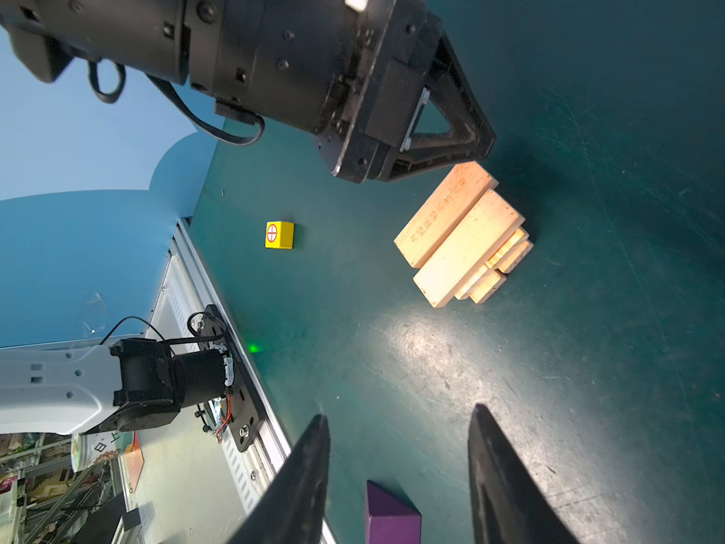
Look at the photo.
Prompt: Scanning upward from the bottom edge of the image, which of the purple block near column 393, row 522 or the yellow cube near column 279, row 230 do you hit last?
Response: The yellow cube

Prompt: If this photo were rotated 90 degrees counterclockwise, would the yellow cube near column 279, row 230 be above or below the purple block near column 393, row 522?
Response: Below

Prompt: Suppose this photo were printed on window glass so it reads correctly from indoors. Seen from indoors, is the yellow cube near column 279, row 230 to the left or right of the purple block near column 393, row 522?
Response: Left

